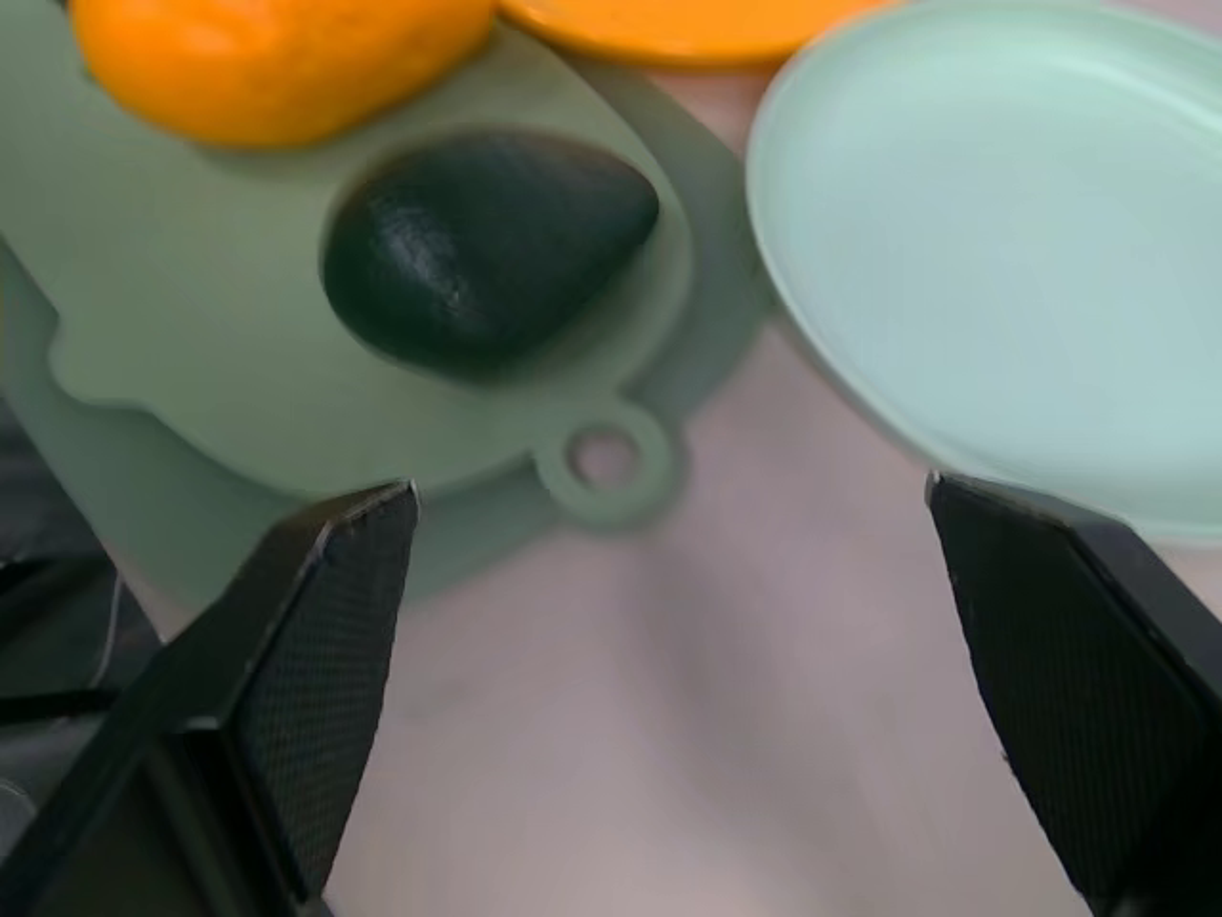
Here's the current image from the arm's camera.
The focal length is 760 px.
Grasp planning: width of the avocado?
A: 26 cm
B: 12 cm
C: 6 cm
C
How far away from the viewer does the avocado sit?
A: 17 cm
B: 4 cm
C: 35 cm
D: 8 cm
A
